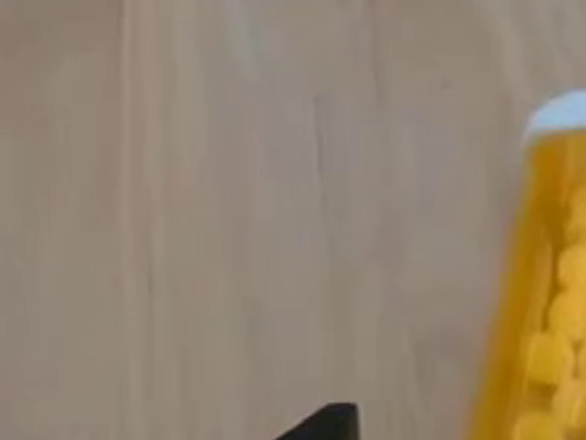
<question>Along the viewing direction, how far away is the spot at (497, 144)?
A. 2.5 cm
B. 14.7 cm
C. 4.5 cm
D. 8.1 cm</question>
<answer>B</answer>
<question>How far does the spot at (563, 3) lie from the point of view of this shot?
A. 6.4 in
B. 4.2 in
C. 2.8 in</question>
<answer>A</answer>
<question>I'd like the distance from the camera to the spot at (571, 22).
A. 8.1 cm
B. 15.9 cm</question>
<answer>B</answer>
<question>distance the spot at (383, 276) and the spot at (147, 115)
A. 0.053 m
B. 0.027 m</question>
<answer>A</answer>
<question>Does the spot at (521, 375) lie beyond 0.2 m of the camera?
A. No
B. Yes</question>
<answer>A</answer>
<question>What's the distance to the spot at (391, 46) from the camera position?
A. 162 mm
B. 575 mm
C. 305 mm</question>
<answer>A</answer>
